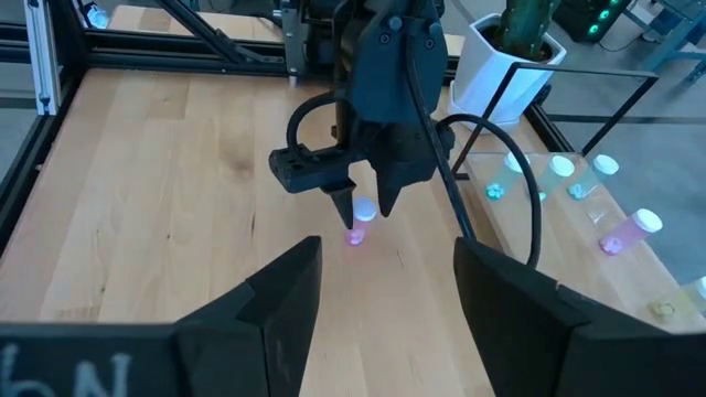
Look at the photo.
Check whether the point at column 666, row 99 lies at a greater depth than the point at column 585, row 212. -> yes
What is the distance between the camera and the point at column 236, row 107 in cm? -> approximately 53 centimeters
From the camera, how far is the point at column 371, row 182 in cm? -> approximately 48 centimeters
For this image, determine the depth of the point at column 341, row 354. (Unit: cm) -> approximately 34 centimeters
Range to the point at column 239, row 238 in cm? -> approximately 39 centimeters
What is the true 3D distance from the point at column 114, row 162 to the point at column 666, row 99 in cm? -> approximately 357 centimeters
